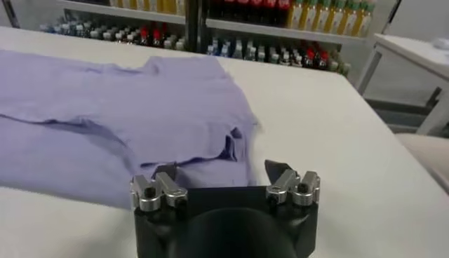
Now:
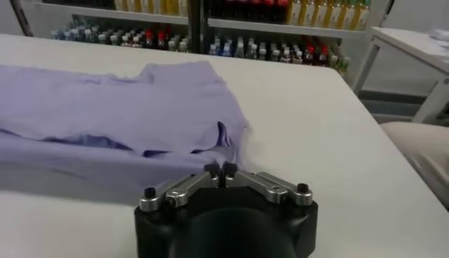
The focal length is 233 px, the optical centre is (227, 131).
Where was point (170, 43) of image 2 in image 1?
[165, 42]
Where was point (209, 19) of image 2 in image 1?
[207, 20]
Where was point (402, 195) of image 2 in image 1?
[436, 227]
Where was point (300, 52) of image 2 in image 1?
[300, 57]
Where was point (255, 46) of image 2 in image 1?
[253, 49]
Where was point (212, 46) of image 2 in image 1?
[209, 48]
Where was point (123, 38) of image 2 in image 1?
[117, 35]
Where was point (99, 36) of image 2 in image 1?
[91, 33]
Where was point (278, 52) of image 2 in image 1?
[277, 57]
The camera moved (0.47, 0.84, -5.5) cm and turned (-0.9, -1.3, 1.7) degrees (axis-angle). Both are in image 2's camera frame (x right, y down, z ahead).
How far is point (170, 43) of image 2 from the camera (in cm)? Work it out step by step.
In image 1: (165, 42)
Lens distortion: small
Corrected for the turn = (165, 42) rotated by (0.9, 1.3, -1.7) degrees = (168, 40)
Disparity in y = 40 - 43 = -3 px, too small to triangulate
Estimated depth ≈ 140.8 cm
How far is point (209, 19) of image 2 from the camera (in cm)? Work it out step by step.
In image 1: (207, 20)
Lens distortion: small
Corrected for the turn = (207, 20) rotated by (0.9, 1.3, -1.7) degrees = (209, 16)
Disparity in y = 16 - 19 = -3 px, too small to triangulate
Estimated depth ≈ 129.0 cm
